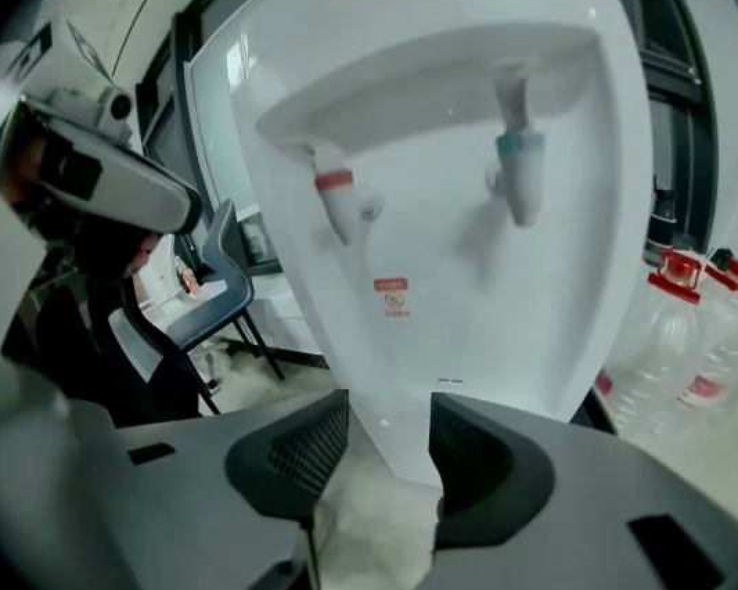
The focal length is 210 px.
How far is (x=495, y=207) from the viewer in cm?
13.0

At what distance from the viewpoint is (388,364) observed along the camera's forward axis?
0.261 meters

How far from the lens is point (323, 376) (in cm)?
92.9

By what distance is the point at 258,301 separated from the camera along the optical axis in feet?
3.002

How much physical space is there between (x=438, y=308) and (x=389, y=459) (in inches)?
17.04

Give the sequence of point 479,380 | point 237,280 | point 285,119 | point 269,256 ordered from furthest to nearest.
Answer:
point 269,256, point 237,280, point 479,380, point 285,119

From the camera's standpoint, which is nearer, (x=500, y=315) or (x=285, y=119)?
(x=285, y=119)

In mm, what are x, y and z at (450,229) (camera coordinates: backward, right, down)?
(-153, 64, -52)

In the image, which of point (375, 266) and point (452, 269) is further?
point (375, 266)

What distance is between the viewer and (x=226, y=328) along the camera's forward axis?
122.8 cm

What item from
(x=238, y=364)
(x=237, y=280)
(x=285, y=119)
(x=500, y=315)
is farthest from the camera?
(x=238, y=364)

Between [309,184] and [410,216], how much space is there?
0.300 ft

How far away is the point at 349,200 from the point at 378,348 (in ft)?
0.587

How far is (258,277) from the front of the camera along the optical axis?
1246 millimetres

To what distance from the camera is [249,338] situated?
3.718ft

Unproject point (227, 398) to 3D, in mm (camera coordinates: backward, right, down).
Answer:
(-1000, -797, 567)

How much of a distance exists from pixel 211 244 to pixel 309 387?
764mm

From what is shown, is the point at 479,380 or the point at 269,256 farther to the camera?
the point at 269,256

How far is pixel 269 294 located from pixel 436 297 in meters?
0.888

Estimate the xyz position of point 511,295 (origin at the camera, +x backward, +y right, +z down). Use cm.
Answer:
(-15.6, 12.2, 0.1)

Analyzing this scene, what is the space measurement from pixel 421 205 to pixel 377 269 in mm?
72

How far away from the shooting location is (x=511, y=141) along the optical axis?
0.242 feet

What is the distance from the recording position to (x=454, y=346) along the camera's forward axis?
204 mm
